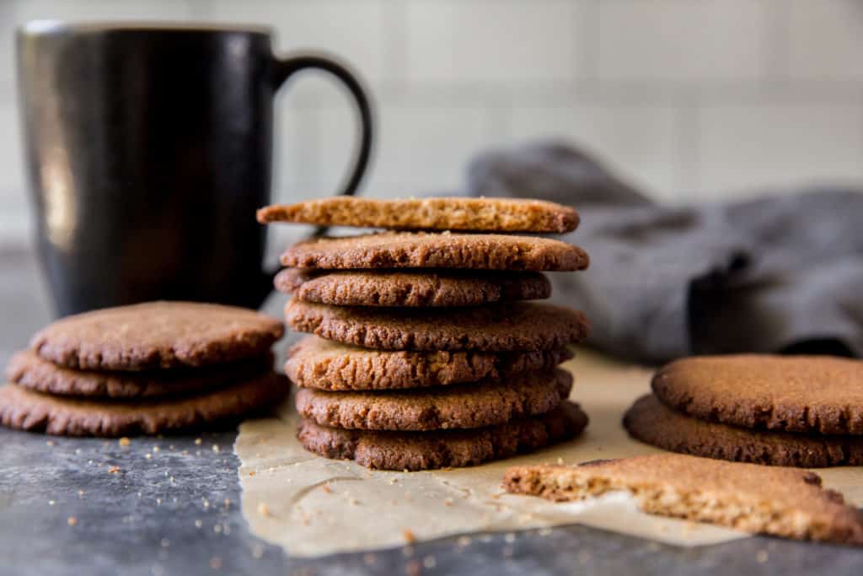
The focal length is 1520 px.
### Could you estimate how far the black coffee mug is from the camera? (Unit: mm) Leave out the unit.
465

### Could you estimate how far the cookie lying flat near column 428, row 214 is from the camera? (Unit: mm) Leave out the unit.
404

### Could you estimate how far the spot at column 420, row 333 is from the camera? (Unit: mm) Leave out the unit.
381

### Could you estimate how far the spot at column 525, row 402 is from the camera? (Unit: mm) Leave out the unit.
393

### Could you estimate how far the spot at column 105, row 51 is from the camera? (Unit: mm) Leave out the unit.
461

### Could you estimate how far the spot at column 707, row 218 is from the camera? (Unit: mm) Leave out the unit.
568

